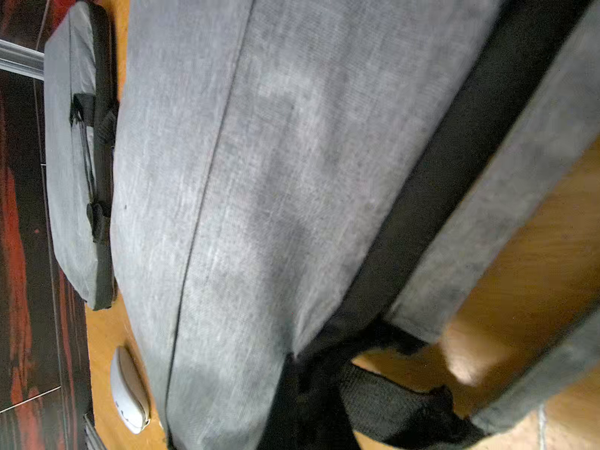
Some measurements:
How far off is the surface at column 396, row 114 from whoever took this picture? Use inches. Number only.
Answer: 2.9
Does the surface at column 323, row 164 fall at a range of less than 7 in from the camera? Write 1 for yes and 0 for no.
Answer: 1
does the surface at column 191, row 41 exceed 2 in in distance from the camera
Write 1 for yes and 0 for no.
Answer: 1
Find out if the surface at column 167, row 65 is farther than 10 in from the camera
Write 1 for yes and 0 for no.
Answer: 0
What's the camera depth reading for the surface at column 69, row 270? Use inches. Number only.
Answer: 16.8
